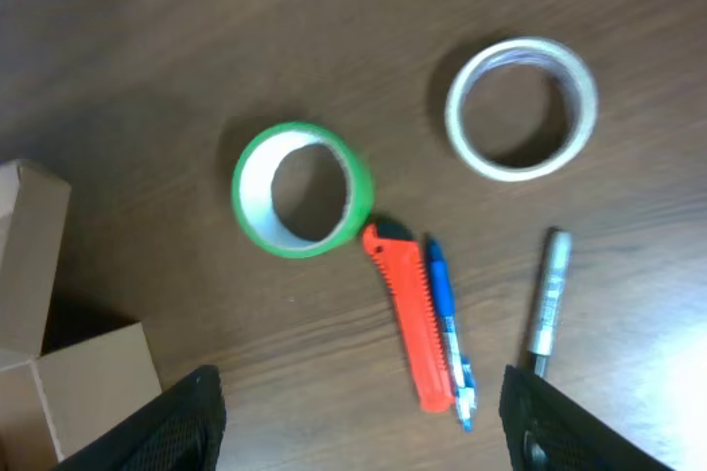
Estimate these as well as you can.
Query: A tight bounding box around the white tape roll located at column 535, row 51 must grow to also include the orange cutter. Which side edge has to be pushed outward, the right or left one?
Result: left
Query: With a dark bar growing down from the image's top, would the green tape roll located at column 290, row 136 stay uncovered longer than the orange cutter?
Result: no
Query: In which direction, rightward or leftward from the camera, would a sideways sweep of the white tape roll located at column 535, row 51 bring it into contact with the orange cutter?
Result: leftward
